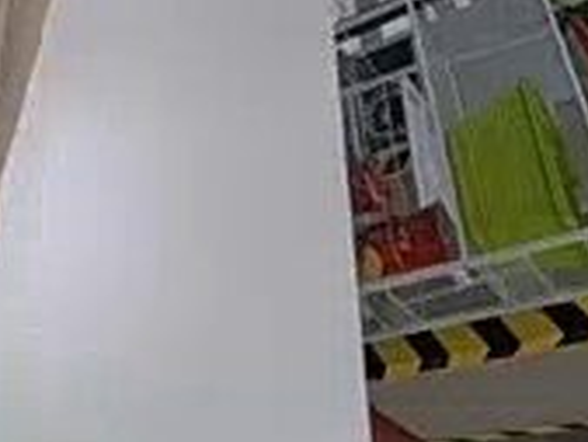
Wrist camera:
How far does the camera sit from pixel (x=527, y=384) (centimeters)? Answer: 238.6 cm
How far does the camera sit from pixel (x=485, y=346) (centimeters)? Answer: 217.7 cm
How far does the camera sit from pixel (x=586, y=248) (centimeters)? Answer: 153.9 cm
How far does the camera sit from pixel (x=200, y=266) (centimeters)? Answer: 38.4 cm
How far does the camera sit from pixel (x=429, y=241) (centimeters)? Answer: 165.3 cm
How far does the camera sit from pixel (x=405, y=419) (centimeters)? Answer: 267.7 cm
